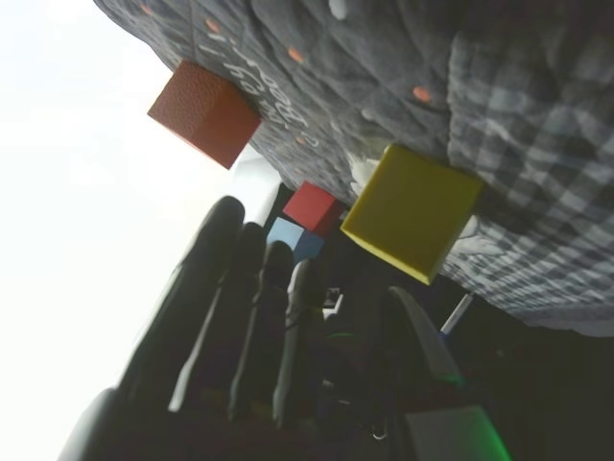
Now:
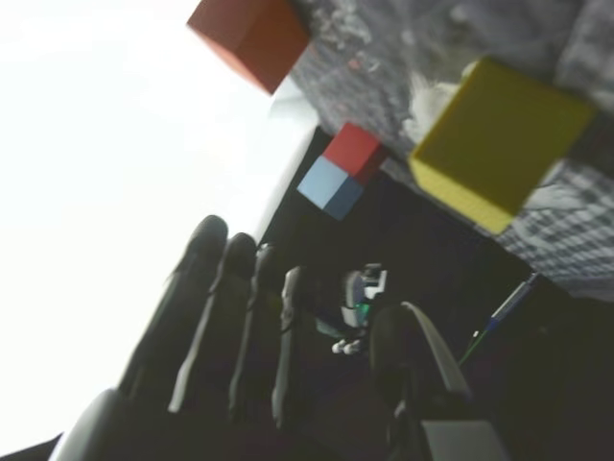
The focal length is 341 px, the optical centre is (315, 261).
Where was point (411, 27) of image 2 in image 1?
[334, 120]
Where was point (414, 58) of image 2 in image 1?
[344, 141]
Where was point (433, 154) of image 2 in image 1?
[359, 226]
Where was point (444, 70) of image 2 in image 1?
[368, 150]
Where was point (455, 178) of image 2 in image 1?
[378, 245]
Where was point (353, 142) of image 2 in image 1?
[311, 200]
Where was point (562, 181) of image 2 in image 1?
[481, 232]
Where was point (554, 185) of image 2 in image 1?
[477, 236]
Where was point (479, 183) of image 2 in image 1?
[398, 248]
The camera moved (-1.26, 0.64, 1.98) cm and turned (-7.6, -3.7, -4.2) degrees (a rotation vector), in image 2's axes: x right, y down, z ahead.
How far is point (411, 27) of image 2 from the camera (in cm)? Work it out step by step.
In image 1: (334, 120)
Lens distortion: too large to triangulate
Depth by eye ≈ 12.6 cm
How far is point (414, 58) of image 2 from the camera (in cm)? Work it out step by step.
In image 1: (344, 141)
Lens distortion: too large to triangulate
Depth by eye ≈ 14.4 cm
